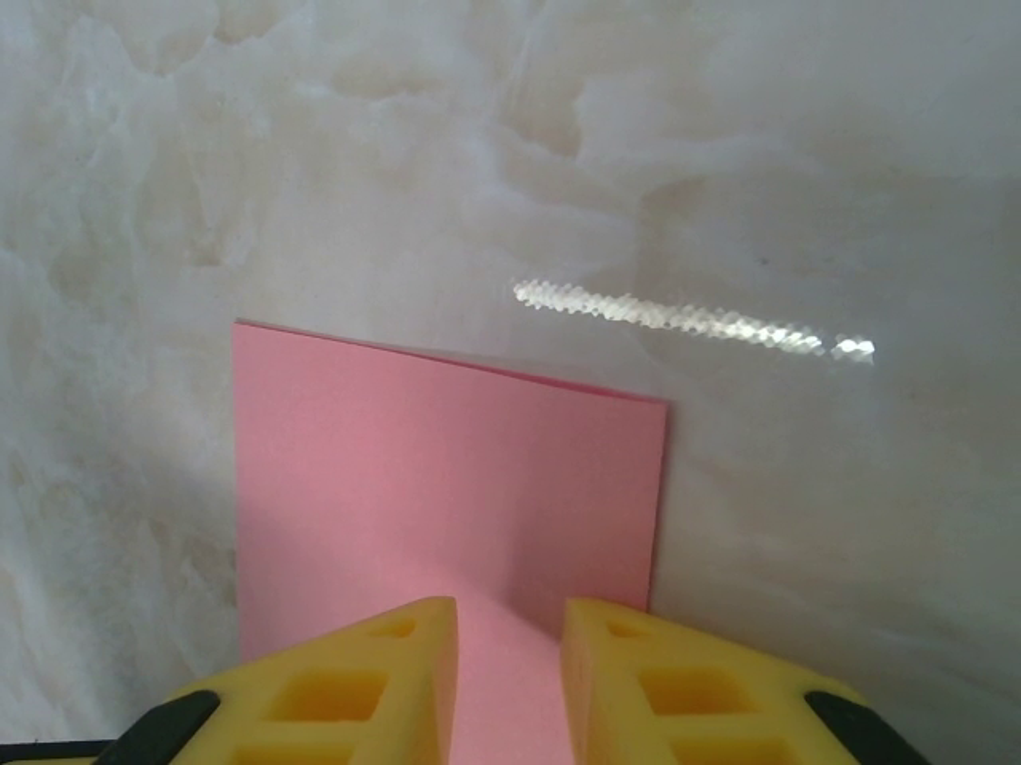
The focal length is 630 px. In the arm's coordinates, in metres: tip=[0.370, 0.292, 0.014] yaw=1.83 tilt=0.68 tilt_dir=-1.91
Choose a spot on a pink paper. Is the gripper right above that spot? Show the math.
Pink paper: at (406, 477)
Spot straight below the gripper: (531, 614)
Error right in the image ≈ -0.025 m
Error up in the image ≈ 0.019 m
Image right, in the arm's axes = (cos(yaw), sin(yaw)) = (cos(1.83), sin(1.83)) = (-0.256, 0.967)
Image up, in the arm's axes = (-sin(yaw), cos(yaw)) = (-0.967, -0.256)
Move = error right × image right + error up × image up = -0.025 × (-0.256, 0.967) + 0.019 × (-0.967, -0.256) = (-0.012, -0.029) m
New position = tip + move = (0.370, 0.292) + (-0.012, -0.029) = (0.358, 0.263) m
Length of the move = √((-0.012)² + (-0.029)²) = 0.031 m
Lined up (within 0.02 m)? 0.031 ≥ 0.02, so no
